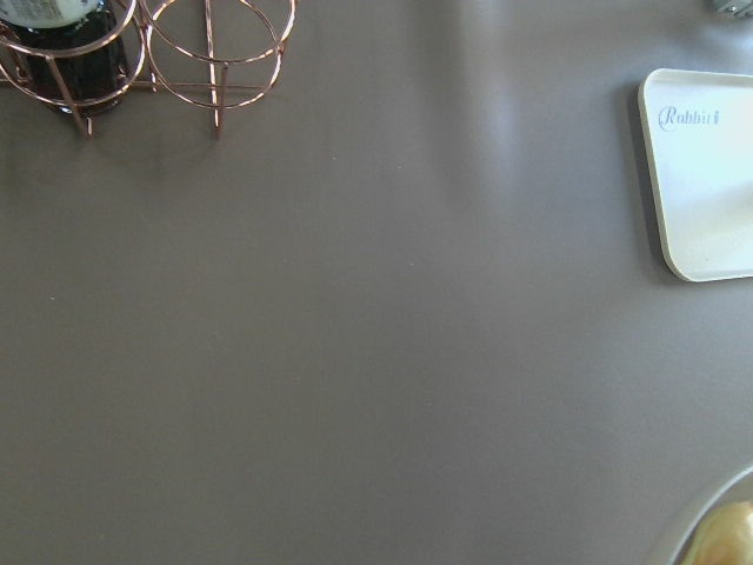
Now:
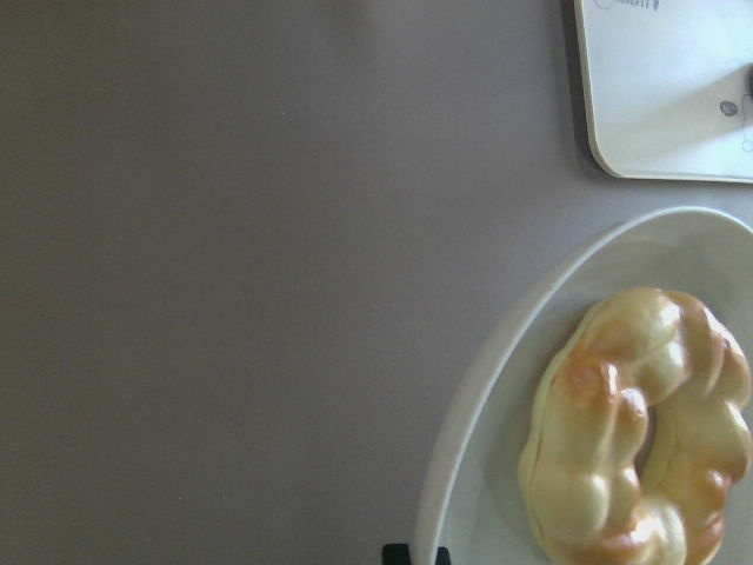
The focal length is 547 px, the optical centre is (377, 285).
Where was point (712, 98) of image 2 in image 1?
out of view
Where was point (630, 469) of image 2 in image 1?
out of view
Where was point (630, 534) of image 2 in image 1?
out of view
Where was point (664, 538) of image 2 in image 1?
out of view
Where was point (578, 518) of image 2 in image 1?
out of view
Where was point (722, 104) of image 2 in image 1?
out of view
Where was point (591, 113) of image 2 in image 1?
[665, 229]
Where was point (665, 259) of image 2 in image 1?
out of view
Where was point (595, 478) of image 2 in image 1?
out of view
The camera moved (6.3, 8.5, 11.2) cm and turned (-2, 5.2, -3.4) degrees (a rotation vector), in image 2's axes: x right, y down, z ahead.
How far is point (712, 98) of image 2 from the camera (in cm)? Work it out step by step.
Same point in image 1: out of view, so can't triangulate
Depth ≈ 53.5 cm
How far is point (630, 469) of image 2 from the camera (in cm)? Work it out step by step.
Same point in image 1: out of view, so can't triangulate
Depth ≈ 17.1 cm
